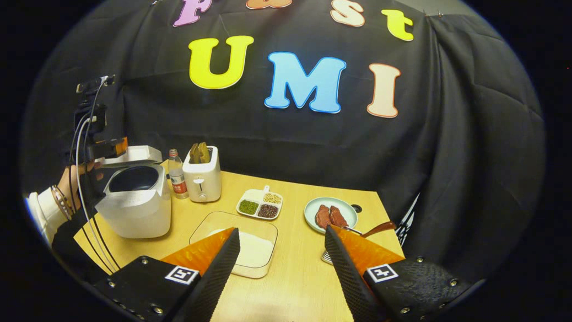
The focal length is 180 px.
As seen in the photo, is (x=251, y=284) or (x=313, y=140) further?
(x=313, y=140)

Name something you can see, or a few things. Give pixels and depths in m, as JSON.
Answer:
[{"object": "toaster", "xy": [201, 180], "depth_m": 0.571}, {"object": "rice cooker", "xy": [134, 202], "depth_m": 0.333}, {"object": "wooden spoon", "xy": [376, 228], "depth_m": 0.370}, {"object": "plate", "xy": [311, 214], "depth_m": 0.616}, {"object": "wooden table", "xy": [303, 279], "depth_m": 0.376}]

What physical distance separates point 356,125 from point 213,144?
0.72 metres

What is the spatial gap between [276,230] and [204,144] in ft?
1.46

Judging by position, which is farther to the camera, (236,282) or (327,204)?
(327,204)

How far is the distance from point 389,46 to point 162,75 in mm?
1193

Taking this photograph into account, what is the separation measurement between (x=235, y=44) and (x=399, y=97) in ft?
2.80

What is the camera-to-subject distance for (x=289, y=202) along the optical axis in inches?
27.07

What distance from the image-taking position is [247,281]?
35.3 cm

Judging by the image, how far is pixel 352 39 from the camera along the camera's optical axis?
0.62m

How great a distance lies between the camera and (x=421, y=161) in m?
0.76

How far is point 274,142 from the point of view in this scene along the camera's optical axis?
0.85m

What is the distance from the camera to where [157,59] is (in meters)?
0.62

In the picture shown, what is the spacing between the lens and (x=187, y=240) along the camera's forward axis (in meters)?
0.45

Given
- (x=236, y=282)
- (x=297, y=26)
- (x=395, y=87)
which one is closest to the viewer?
(x=236, y=282)

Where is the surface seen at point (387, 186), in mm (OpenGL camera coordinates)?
(570, -165, -879)

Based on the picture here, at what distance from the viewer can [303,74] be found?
711mm

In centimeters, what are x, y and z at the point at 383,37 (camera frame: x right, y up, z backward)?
(50.4, 70.7, -58.8)
